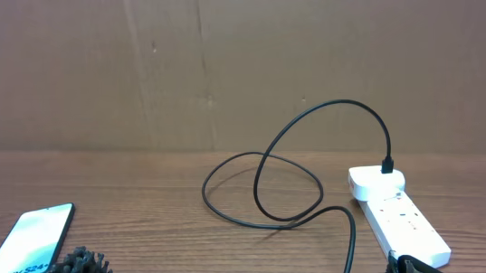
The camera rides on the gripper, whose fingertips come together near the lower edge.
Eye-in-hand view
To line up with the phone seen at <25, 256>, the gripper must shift left.
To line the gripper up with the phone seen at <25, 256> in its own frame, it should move 28.5 cm left and 18.9 cm down.
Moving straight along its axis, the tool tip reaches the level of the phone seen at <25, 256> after 20.9 cm.
